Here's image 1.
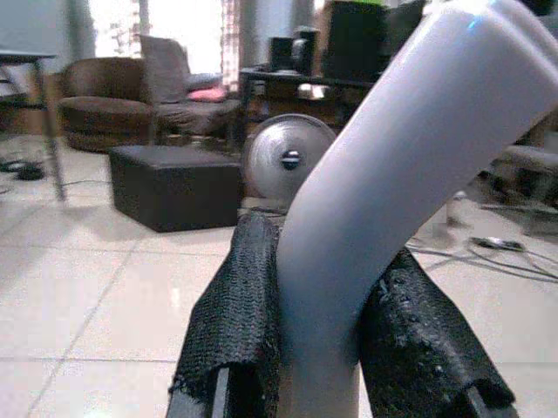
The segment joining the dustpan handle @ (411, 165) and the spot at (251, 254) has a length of 3.5cm.
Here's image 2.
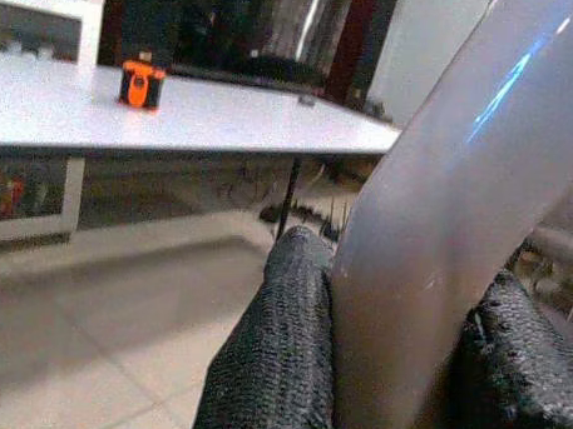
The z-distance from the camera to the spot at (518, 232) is 6.7cm.
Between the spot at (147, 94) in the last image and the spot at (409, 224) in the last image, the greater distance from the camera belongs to the spot at (147, 94) in the last image.
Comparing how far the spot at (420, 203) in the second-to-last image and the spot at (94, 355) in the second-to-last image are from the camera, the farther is the spot at (94, 355) in the second-to-last image.
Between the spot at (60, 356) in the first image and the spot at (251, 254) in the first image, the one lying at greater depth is the spot at (60, 356) in the first image.
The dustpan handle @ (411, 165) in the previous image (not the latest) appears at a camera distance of 6.1cm.
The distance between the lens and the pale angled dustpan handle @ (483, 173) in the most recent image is 6.3cm.
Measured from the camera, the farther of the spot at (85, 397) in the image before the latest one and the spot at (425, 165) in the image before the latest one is the spot at (85, 397) in the image before the latest one.
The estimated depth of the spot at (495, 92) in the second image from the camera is 6.3cm.
